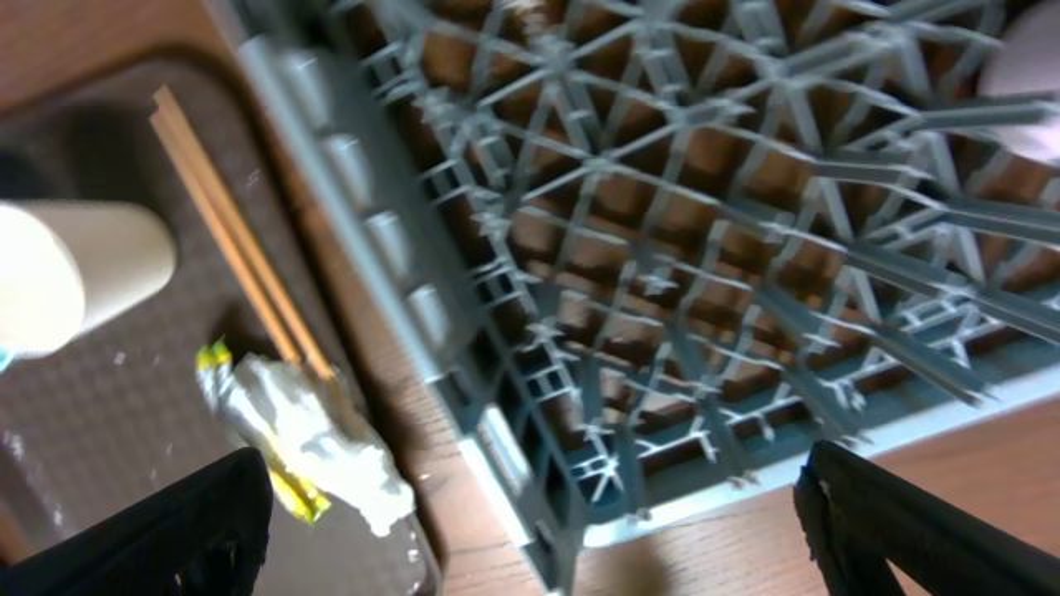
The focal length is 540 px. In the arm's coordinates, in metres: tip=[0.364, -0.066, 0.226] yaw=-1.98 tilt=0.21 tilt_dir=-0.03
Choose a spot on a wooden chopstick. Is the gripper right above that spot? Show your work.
Wooden chopstick: pixel (234, 229)
Spot straight below the gripper: (558, 265)
Offset right in the picture ≈ -0.200 m
Offset up in the picture ≈ 0.019 m
Picture right, in the arm's axes = (cos(yaw), sin(yaw)) = (cos(-1.98), sin(-1.98)) = (-0.398, -0.917)
Picture up, in the arm's axes = (-sin(yaw), cos(yaw)) = (0.917, -0.398)
Move = offset right × picture right + offset up × picture up = -0.200 × (-0.398, -0.917) + 0.019 × (0.917, -0.398) = (0.097, 0.176) m
Target = tip + move = (0.364, -0.066) + (0.097, 0.176) = (0.461, 0.110) m
Distance to move = √(0.097² + 0.176²) = 0.201 m
Lined up (within 0.02 m)? 0.201 ≥ 0.02, so no
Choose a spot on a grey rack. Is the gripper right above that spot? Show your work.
Grey rack: pixel (671, 308)
Spot straight below the gripper: (558, 265)
Offset right in the picture ≈ 0.068 m
Offset up in the picture ≈ -0.026 m
Picture right, in the arm's axes = (cos(yaw), sin(yaw)) = (cos(-1.98), sin(-1.98)) = (-0.398, -0.917)
Picture up, in the arm's axes = (-sin(yaw), cos(yaw)) = (0.917, -0.398)
Move = offset right × picture right + offset up × picture up = 0.068 × (-0.398, -0.917) + (-0.026) × (0.917, -0.398) = (-0.051, -0.052) m
Target = tip + move = (0.364, -0.066) + (-0.051, -0.052) = (0.313, -0.118) m
Distance to move = √((-0.051)² + (-0.052)²) = 0.073 m
Lined up (within 0.02 m)? 0.073 ≥ 0.02, so no
